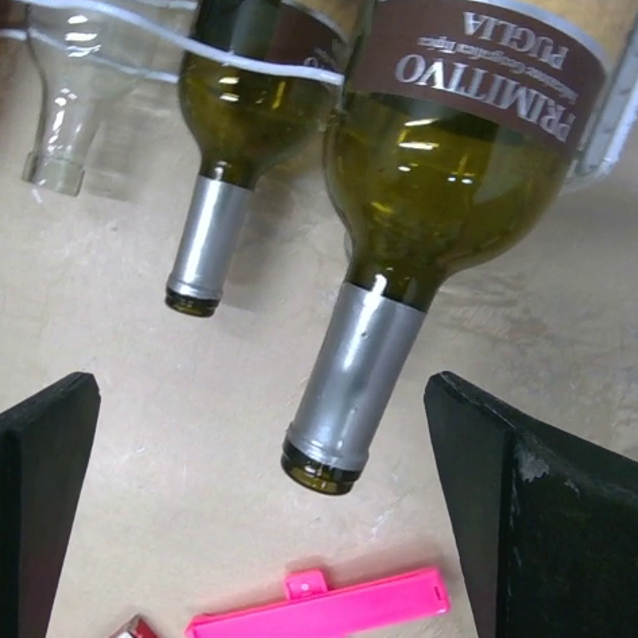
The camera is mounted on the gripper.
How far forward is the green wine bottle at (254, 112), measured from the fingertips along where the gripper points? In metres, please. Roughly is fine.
0.16
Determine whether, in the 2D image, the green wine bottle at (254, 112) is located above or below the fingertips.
above
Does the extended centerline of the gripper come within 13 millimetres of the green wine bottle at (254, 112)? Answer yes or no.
no
